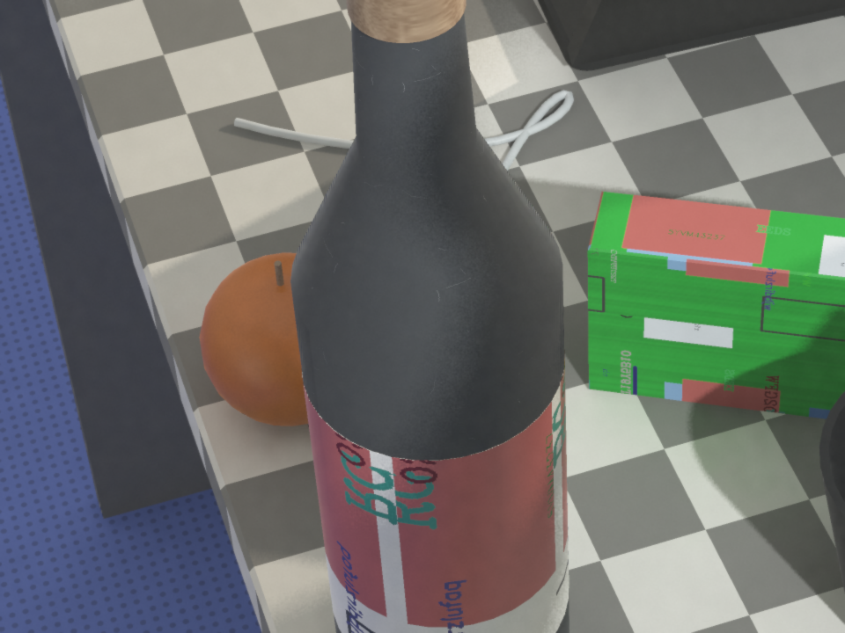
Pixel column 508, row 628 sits 79.1 cm from the camera.
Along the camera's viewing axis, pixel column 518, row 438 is 73.1 cm out.
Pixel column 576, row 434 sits 92.4 cm from the camera.
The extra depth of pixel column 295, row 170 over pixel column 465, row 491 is 28.8 cm.
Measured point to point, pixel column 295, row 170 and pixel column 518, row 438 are 31.7 cm apart.
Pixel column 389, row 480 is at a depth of 73.5 cm.
